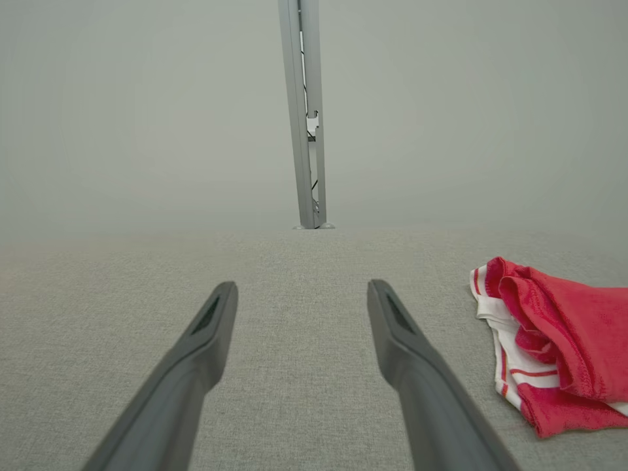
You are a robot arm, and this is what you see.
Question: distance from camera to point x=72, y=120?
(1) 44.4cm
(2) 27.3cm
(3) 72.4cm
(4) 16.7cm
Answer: 3

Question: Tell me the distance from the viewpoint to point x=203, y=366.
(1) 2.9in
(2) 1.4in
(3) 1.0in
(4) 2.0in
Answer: 1

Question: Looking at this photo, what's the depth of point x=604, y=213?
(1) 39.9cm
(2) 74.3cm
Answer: 2

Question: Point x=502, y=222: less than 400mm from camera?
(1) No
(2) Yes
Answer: 1

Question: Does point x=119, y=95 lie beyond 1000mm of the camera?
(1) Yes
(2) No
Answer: 2

